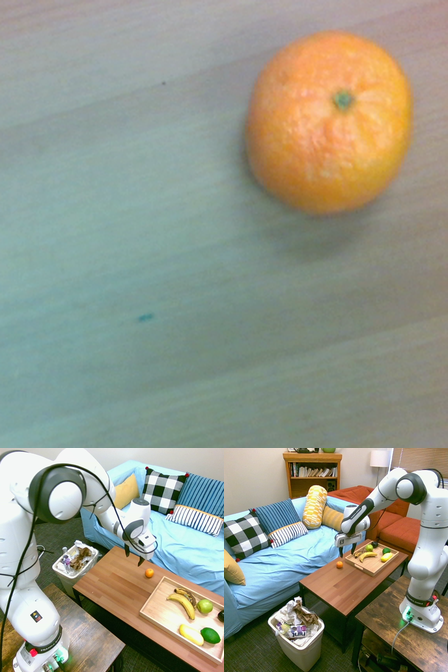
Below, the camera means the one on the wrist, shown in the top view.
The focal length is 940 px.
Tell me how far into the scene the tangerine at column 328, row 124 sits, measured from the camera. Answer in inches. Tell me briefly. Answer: 11.3 inches or so.
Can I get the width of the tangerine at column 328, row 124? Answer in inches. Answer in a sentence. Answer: I'd say 2.0 inches.
